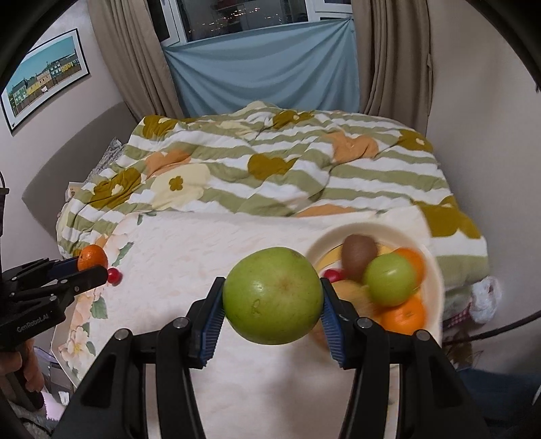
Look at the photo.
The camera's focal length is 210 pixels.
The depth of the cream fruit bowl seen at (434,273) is 20.5 cm.
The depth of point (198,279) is 29.9 cm.
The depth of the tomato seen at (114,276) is 30.4 cm.
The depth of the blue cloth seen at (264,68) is 106.8 cm.
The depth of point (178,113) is 126.7 cm.
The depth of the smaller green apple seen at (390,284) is 17.1 cm.
